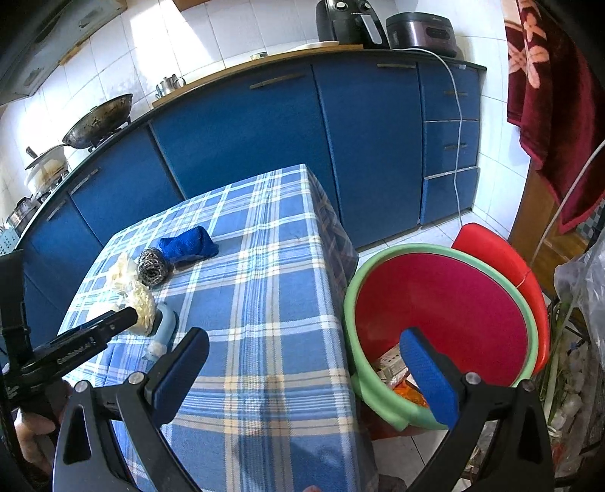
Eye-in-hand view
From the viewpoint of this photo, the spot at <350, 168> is 71.1 cm away.
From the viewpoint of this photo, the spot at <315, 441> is 12.2 cm away.
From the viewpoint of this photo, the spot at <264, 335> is 19.1 cm away.
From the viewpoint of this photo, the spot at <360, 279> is 26.3 cm away.
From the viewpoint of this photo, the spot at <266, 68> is 44.1 cm away.
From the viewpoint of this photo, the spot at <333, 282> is 24.4 cm away.
